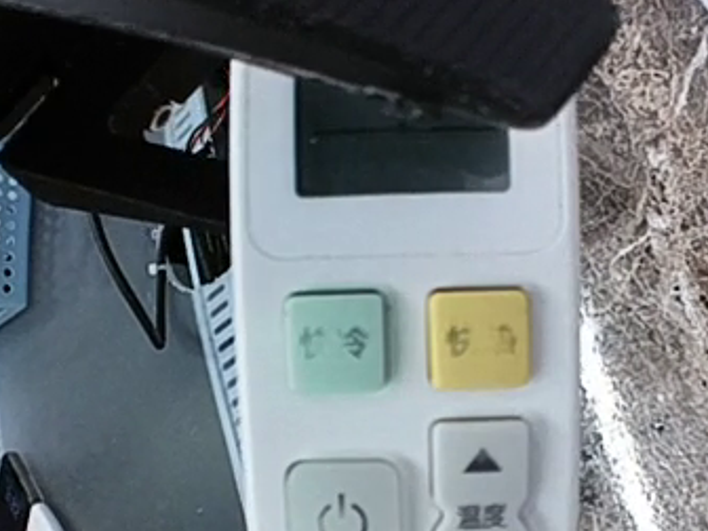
(1) Do you think the point at (121, 241) or the point at (515, 272) is closer to the camera?
Solution: The point at (515, 272).
(2) Is distance camera to the point at (517, 454) smaller than 6.5 inches?
Solution: Yes.
(3) Distance, the remote control at pixel (405, 475) to the point at (350, 342)? Report lengths in inches.
Solution: 0.6 inches.
(4) Tell me how far into the scene the remote control at pixel (405, 475) sits, measured from the camera. Report lengths in inches.
Solution: 2.7 inches.
(5) How much distance separates the camera from the point at (529, 253)? Report lengths in inches.
Solution: 2.7 inches.
